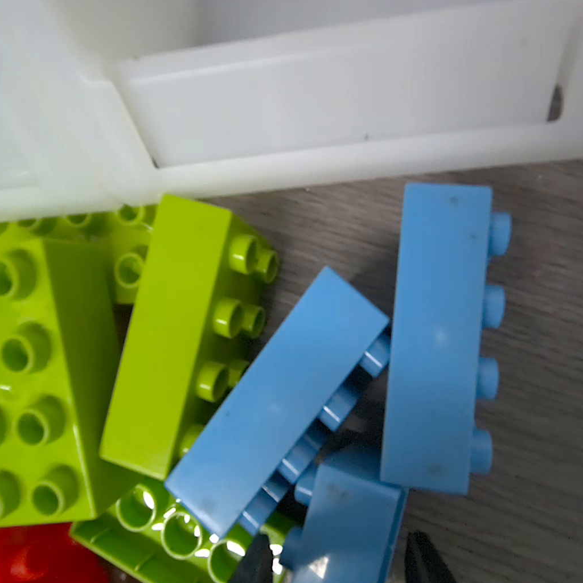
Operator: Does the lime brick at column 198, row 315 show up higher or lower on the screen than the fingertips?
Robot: Higher
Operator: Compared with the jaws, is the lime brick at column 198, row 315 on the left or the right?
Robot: Left
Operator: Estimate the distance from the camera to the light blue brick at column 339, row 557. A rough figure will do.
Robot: About 85 millimeters
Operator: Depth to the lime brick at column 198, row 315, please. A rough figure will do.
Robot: About 93 millimeters
